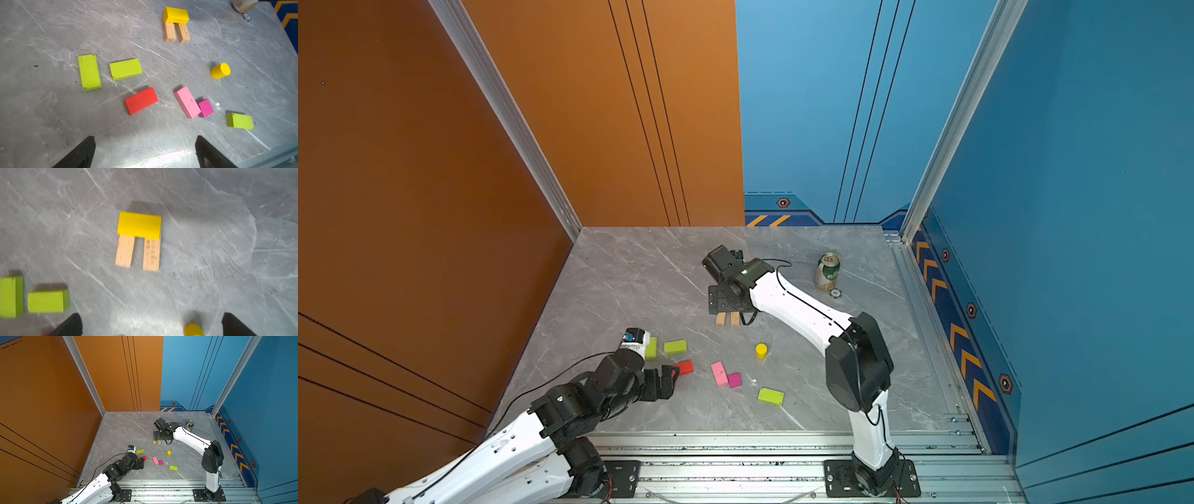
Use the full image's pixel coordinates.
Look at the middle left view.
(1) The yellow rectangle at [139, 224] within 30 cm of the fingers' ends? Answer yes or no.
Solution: yes
